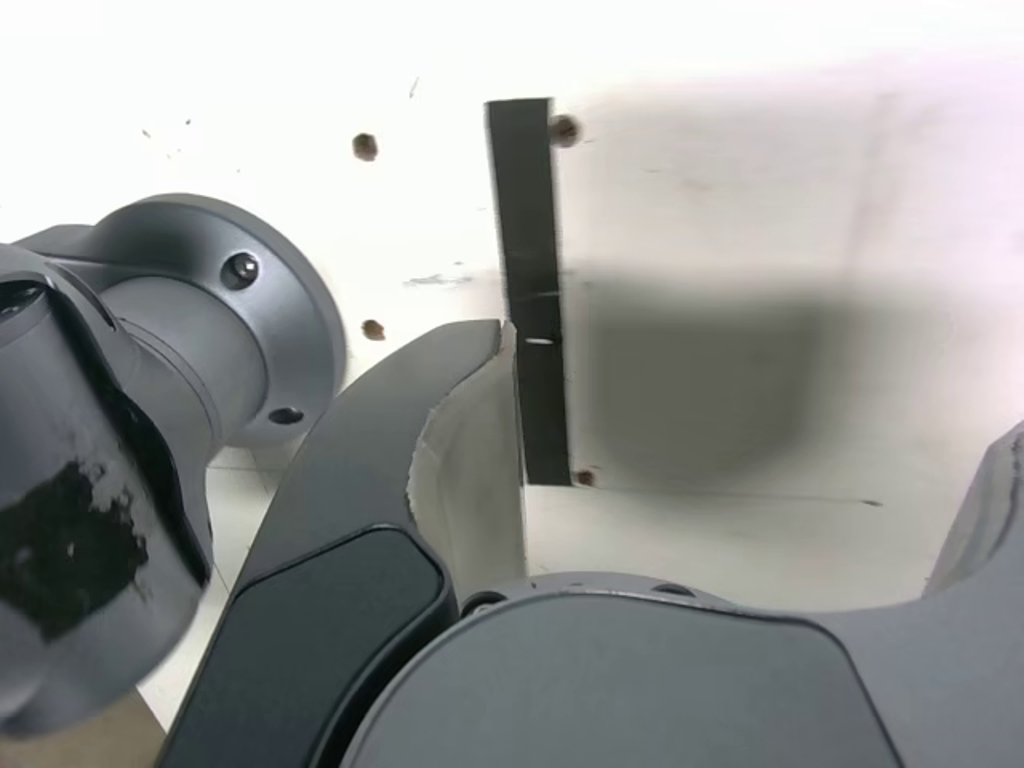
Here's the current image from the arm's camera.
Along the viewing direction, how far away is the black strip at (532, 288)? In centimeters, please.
21.7 centimeters

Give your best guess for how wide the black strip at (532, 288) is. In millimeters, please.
18 millimeters

